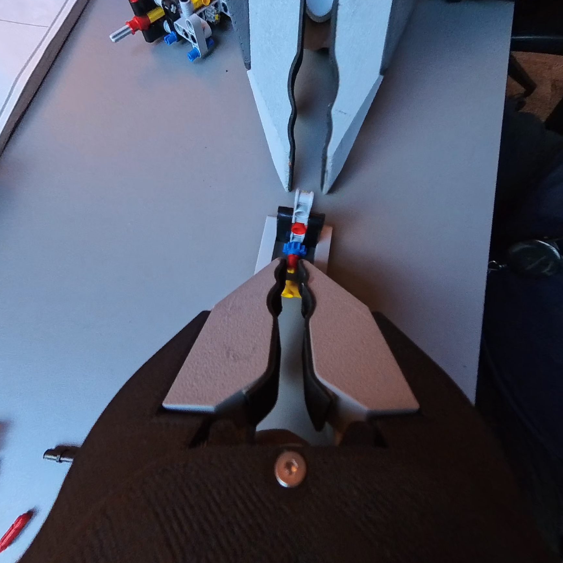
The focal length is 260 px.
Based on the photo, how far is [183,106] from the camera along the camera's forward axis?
0.653 ft

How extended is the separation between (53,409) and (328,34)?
0.277 m

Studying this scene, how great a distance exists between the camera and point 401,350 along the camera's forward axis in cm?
7.8

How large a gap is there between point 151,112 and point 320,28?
0.128m

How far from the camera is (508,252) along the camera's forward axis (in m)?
0.203

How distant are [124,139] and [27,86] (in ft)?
0.280

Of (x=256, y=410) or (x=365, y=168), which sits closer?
(x=256, y=410)

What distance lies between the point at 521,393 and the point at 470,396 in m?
0.133

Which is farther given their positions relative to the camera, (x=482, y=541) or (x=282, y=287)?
(x=282, y=287)

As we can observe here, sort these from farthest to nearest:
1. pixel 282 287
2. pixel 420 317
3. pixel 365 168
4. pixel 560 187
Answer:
pixel 560 187, pixel 365 168, pixel 420 317, pixel 282 287

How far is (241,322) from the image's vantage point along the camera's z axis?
0.090 metres

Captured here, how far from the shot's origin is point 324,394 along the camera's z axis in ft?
0.223

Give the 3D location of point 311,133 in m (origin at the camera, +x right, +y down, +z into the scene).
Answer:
(0.022, -0.105, 0.187)

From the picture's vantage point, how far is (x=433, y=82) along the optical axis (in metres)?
0.195

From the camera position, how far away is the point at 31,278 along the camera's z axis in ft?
0.542

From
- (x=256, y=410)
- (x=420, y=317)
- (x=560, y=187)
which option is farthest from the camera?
(x=560, y=187)

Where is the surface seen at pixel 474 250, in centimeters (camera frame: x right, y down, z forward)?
(12.0, -1.8, 15.7)

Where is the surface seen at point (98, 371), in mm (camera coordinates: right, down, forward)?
(-100, 50, 148)

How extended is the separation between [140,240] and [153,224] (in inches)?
0.51

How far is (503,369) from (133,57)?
40.1cm

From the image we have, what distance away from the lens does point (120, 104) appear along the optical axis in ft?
0.661

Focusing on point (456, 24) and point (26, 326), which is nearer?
point (26, 326)

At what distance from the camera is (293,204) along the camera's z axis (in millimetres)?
172
